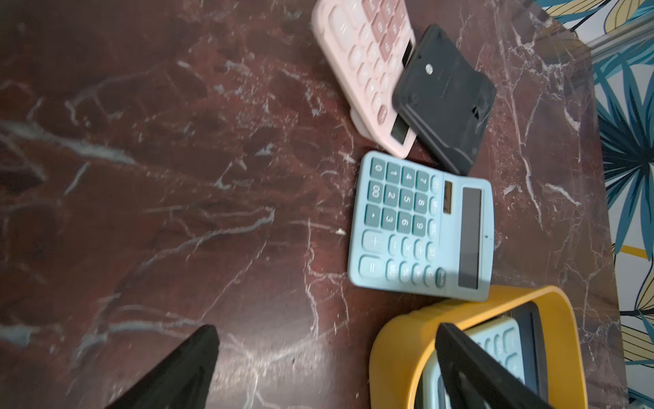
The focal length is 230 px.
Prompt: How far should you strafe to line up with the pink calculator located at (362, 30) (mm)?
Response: Should be 28 millimeters right.

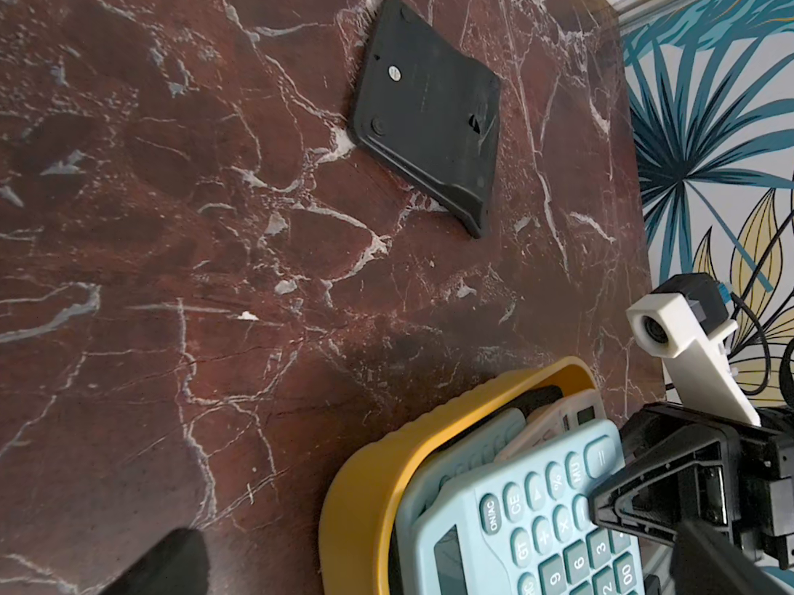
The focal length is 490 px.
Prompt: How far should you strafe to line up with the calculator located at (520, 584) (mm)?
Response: Should be 39 millimeters right.

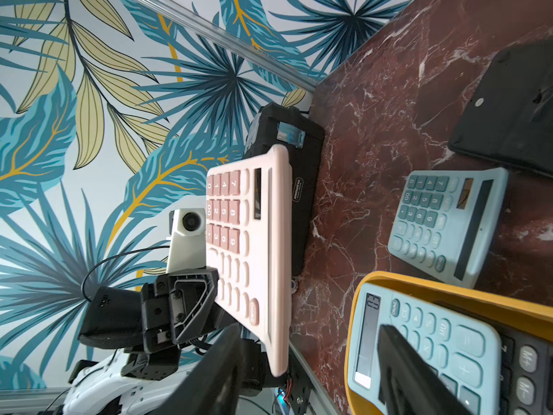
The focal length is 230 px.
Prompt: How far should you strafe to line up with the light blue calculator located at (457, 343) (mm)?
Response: Should be 129 millimeters right.

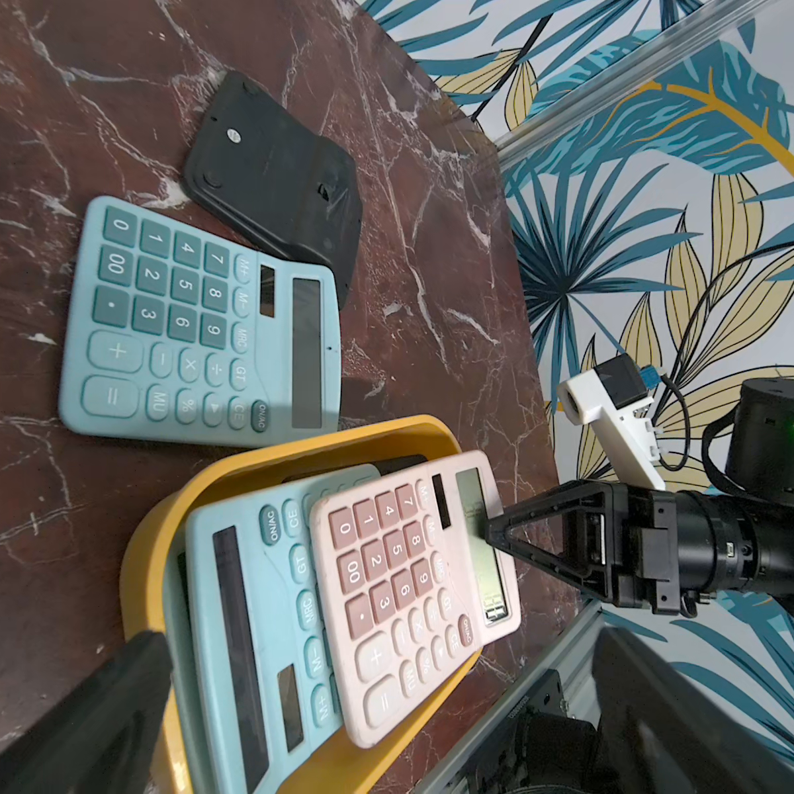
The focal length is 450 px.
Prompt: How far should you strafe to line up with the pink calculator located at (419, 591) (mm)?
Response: Should be 23 millimeters right.

